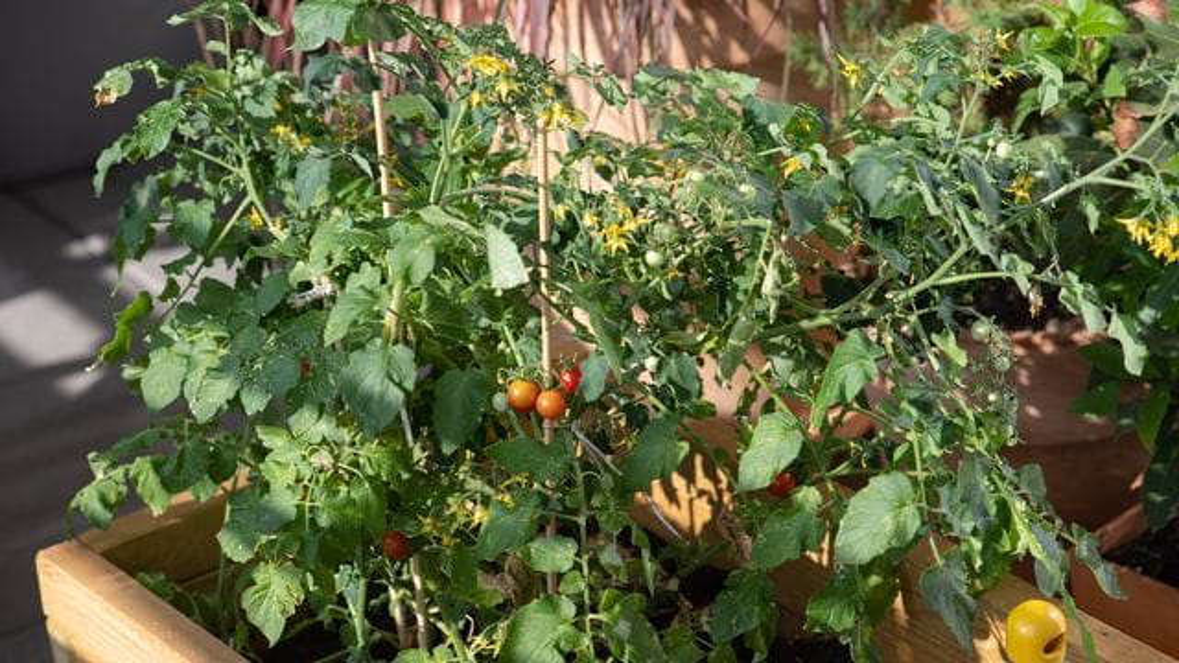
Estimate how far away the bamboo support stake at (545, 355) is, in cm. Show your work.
Edges: (542, 122), (551, 591)
True size ≈ 38.0 cm
Size in pixels = √((551 − 542)² + (591 − 122)²) = 469 px
Focal length ≈ 1540 px
Depth = focal length × true size ÷ size in pixels = 1540 × 38.0 ÷ 469 = 124.8 cm
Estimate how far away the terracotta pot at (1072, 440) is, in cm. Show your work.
Edges: (1015, 332), (1109, 522)
True size ≈ 29.6 cm
Size in pixels = √((1109 − 1015)² + (522 − 332)²) = 212 px
Depth = focal length × true size ÷ size in pixels = 1540 × 29.6 ÷ 212 = 215.0 cm
